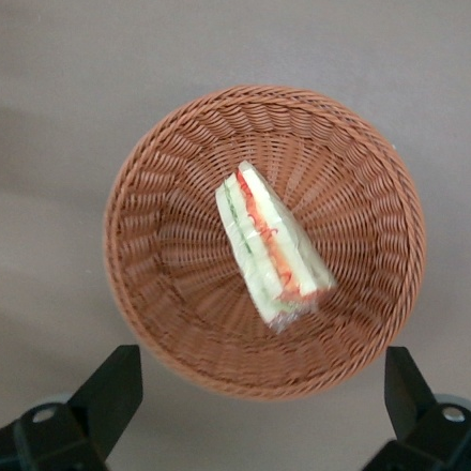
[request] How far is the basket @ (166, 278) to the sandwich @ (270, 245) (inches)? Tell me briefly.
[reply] approx 6.0 inches
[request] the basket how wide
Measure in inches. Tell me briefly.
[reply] About 11.4 inches across.
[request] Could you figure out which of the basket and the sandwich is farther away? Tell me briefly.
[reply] The basket lies farther out.
